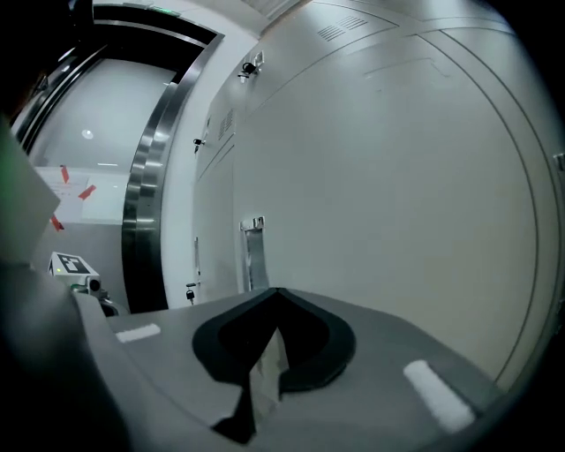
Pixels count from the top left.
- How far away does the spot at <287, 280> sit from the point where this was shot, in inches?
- 4.6 inches.
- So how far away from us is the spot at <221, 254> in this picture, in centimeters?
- 21.9 centimeters.
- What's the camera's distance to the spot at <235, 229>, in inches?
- 7.2 inches.
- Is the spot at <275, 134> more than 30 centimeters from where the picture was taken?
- No.
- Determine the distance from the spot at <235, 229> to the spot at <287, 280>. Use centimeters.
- 10.6 centimeters.
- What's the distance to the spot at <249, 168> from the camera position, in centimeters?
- 17.0 centimeters.
